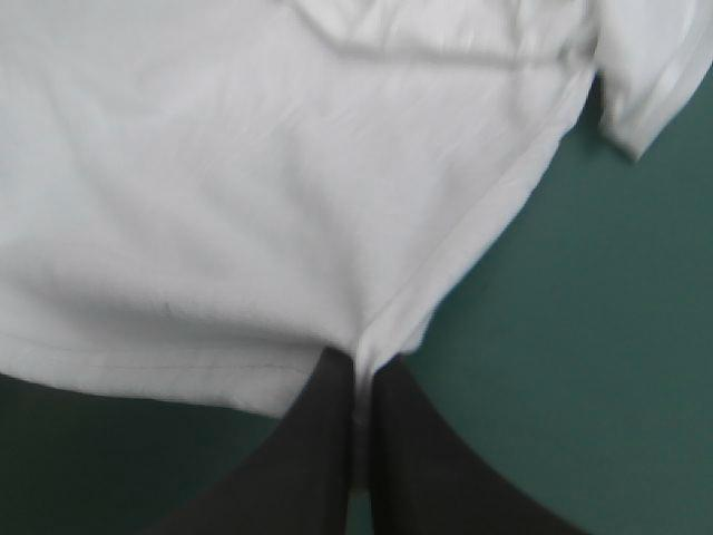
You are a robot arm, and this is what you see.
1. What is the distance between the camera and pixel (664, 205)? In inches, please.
around 12.9 inches
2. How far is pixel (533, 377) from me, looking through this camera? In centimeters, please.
around 30.5 centimeters
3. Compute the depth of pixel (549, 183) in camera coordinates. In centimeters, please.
around 33.7 centimeters
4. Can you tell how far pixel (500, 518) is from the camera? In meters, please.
around 0.062 meters
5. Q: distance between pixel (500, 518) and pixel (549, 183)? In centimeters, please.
around 30.0 centimeters
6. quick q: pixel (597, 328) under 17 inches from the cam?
yes
